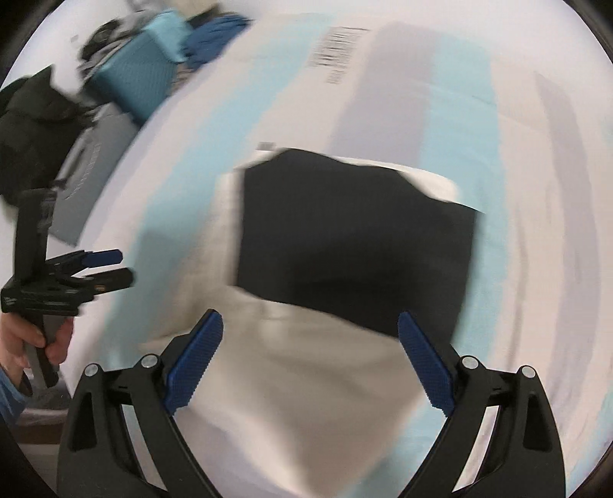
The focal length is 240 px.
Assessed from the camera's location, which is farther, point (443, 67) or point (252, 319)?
point (443, 67)

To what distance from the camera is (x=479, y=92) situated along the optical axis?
1.036 ft

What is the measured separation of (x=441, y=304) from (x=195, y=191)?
39.3 cm

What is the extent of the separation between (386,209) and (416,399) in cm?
22.1

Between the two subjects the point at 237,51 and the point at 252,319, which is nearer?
the point at 252,319

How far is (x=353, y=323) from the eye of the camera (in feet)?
0.782

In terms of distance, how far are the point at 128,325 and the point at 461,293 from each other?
1.605 feet

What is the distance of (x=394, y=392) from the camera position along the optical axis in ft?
0.679

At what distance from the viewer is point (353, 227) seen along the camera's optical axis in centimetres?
26.6

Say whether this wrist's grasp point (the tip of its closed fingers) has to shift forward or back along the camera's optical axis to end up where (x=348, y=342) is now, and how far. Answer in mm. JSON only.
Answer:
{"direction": "forward", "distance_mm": 103}

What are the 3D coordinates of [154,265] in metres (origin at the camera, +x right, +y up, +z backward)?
(-0.254, -0.027, -0.319)

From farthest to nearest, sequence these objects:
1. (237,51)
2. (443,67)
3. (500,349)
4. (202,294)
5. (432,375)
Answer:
(237,51) > (443,67) > (202,294) > (500,349) > (432,375)

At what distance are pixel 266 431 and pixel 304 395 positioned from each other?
0.205 ft

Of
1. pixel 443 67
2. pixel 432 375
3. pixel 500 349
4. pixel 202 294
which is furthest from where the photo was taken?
pixel 443 67

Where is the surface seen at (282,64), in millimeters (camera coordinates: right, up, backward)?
(-72, 431, -428)

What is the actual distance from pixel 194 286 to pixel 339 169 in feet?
0.829

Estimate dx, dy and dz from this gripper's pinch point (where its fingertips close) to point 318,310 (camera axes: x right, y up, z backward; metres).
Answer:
(0.004, -0.029, -0.120)

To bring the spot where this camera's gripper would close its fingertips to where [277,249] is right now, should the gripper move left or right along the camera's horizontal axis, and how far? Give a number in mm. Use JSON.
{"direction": "left", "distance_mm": 42}

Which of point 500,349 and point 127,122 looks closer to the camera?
point 500,349

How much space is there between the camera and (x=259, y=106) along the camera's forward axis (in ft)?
1.303

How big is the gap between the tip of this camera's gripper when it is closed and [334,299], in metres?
0.124

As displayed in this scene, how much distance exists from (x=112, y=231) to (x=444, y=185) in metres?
0.618

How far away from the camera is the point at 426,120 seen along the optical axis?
324mm

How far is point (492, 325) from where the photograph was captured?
0.688 ft

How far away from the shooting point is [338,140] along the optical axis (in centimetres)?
33.7

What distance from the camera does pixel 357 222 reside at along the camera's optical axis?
267mm

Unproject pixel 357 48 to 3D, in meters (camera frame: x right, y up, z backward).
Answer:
(0.102, 0.460, -0.394)
